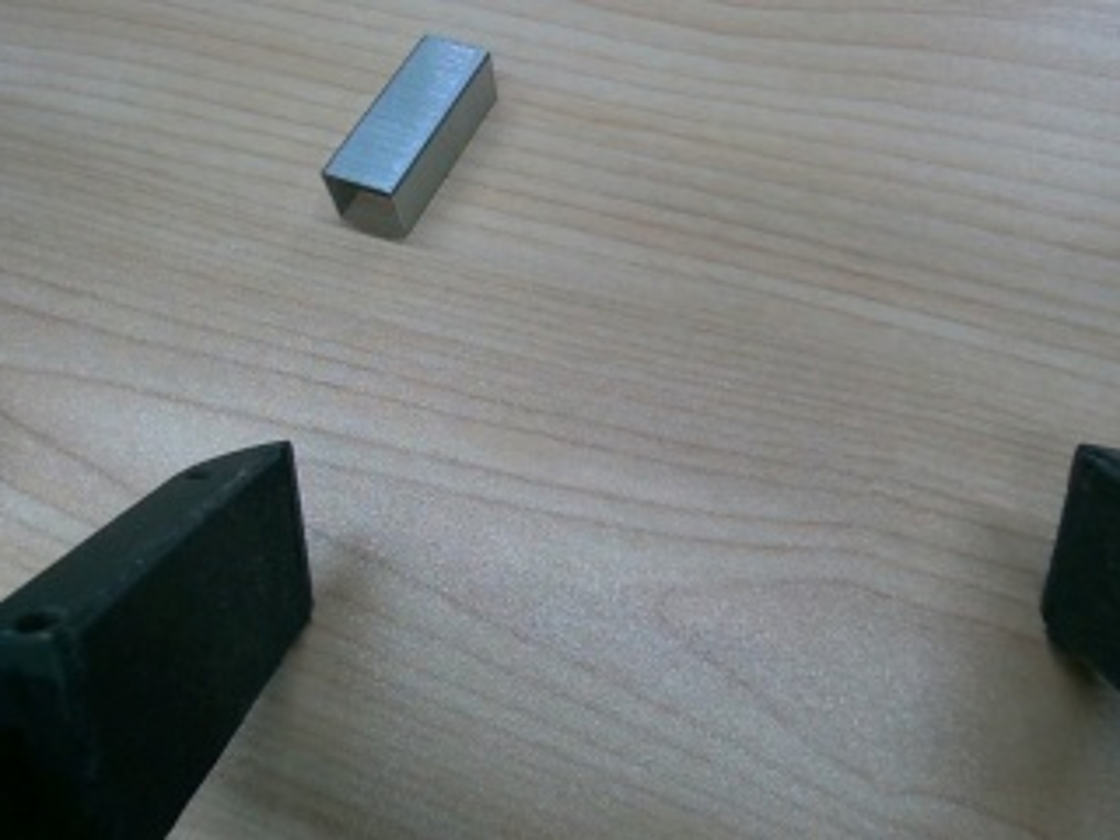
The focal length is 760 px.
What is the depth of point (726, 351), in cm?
11.2
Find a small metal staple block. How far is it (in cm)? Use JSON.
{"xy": [407, 138], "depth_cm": 11.9}
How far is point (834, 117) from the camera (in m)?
0.134
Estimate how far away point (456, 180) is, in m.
0.128
